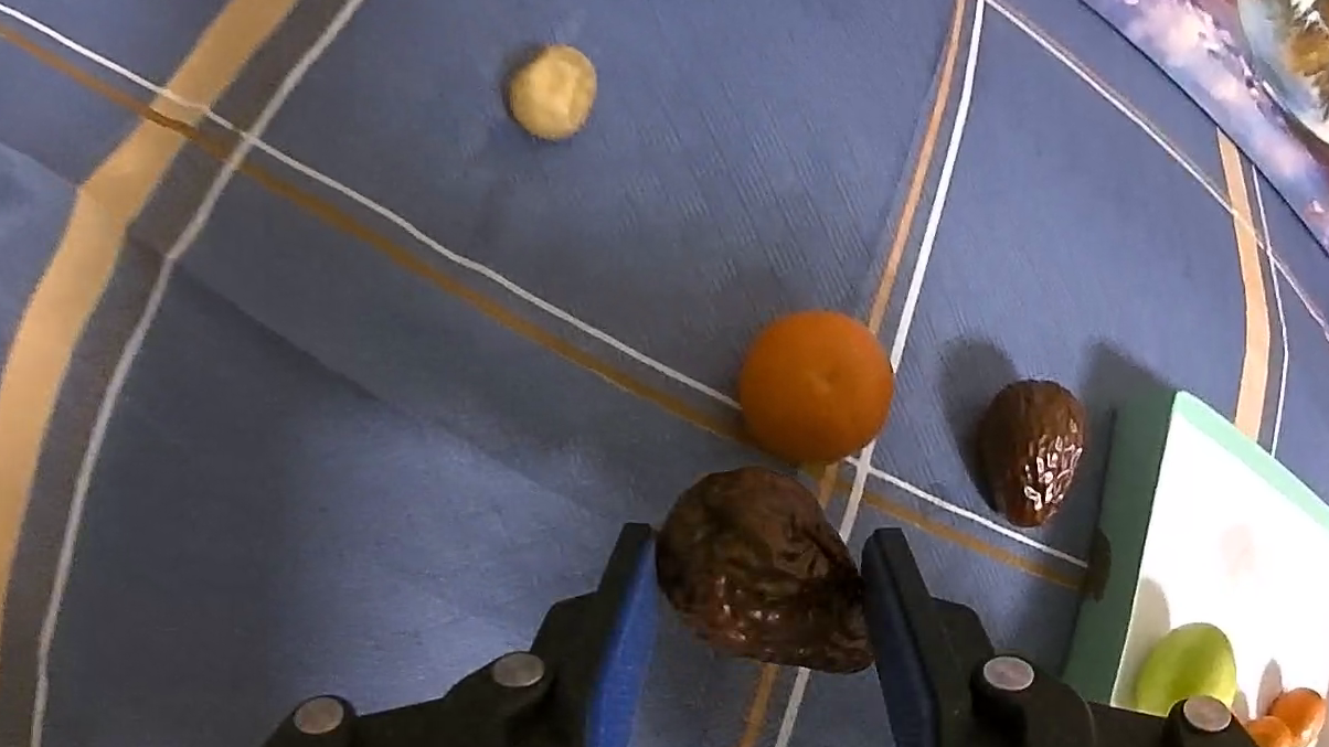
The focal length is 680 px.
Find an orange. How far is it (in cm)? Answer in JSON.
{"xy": [815, 385], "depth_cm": 15.5}
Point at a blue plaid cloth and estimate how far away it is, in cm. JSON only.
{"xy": [301, 359], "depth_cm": 13.7}
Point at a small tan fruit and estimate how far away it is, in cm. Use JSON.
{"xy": [550, 92], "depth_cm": 16.0}
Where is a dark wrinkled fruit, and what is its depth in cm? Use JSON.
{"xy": [767, 574], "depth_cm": 11.1}
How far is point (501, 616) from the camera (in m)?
0.142
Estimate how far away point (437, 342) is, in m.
0.151
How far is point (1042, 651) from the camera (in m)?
0.193
